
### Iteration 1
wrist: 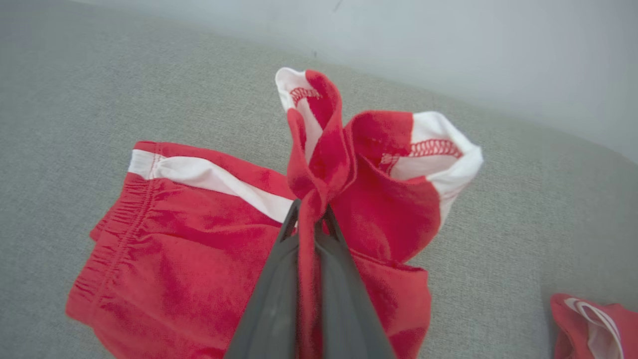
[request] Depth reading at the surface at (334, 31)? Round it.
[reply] Roughly 16 in
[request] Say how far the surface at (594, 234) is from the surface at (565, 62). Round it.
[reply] Roughly 11 in
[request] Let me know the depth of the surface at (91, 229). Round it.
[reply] Roughly 8 in

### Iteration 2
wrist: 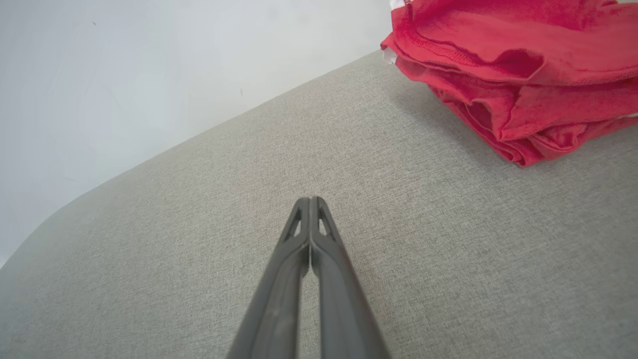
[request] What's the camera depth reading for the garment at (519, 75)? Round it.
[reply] Roughly 5 in
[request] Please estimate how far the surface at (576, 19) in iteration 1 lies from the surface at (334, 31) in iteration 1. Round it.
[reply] Roughly 13 in
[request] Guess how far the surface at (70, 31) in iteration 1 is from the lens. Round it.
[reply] Roughly 12 in
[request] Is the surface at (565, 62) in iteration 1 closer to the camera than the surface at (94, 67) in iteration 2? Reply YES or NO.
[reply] YES
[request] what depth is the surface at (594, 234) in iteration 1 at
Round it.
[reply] Roughly 9 in
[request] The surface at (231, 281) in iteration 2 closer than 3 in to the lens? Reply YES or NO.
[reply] NO
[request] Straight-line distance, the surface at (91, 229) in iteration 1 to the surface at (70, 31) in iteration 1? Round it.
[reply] Roughly 12 in
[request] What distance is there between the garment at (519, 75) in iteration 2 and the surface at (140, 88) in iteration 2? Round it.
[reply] Roughly 28 in
